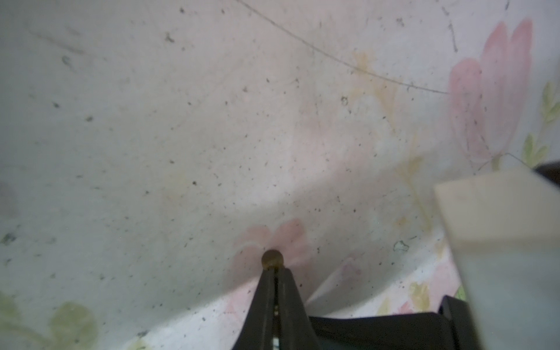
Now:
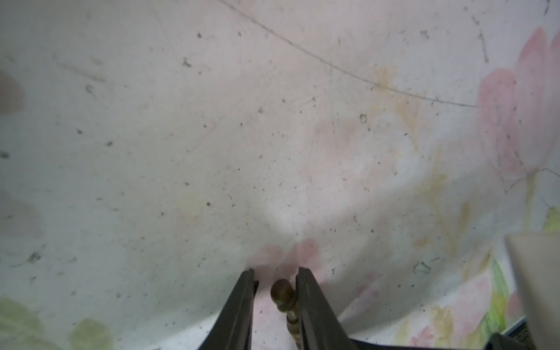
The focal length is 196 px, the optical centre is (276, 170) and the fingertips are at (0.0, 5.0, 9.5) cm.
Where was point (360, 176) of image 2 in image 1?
[342, 157]
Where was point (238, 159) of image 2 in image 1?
[224, 138]
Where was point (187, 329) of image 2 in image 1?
[175, 311]
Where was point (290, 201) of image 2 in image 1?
[275, 180]
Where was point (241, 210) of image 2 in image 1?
[227, 190]
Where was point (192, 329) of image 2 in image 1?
[180, 311]
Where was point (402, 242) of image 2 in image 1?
[383, 222]
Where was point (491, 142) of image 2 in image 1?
[460, 127]
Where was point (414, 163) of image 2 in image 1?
[392, 145]
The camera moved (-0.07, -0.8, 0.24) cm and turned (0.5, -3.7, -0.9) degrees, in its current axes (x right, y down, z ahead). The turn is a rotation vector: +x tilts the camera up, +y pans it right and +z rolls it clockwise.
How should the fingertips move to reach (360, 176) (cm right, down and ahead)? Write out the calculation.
Match in image 1: (342, 157)
Lens distortion: small
Without the rotation = (342, 157) rotated by (-0.5, 3.7, 0.9) degrees = (357, 160)
Shift in y = 160 - 176 = -16 px
Pixels from centre = 160 - 170 = -10 px
Depth = (focal length * move down - pixels from centre * move ahead) / shift = (196 * (-0.8) - (-10) * 0.24) / (-16) = (-156.8 - (-2.4)) / (-16) = -154.4 / (-16) = 9.7 cm
Right of the camera = (x - centre x) * depth / focal length = (360 - 276) * 9.7 / 196 = 4.2 cm
Down from the camera = (y - centre y) * depth / focal length = (176 - 170) * 9.7 / 196 = 0.3 cm
From the fingertips = (right, down, depth) - fingertips = (4.2, 0.3, 9.7) - (0.0, 5.0, 9.5) = (4.2, -4.7, 0.2) cm
Between the fingers? no
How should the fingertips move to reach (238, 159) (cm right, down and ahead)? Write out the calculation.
Match in image 1: (224, 138)
Lens distortion: small
Without the rotation = (224, 138) rotated by (-0.5, 3.7, 0.9) degrees = (238, 140)
Shift in y = 140 - 159 = -19 px
Pixels from centre = 140 - 170 = -30 px
Depth = (focal length * move down - pixels from centre * move ahead) / shift = (196 * (-0.8) - (-30) * 0.24) / (-19) = (-156.8 - (-7.2)) / (-19) = -149.6 / (-19) = 7.9 cm
Right of the camera = (x - centre x) * depth / focal length = (238 - 276) * 7.9 / 196 = -1.5 cm
Down from the camera = (y - centre y) * depth / focal length = (159 - 170) * 7.9 / 196 = -0.4 cm
From the fingertips = (right, down, depth) - fingertips = (-1.5, -0.4, 7.9) - (0.0, 5.0, 9.5) = (-1.5, -5.4, -1.6) cm
Between the fingers? no
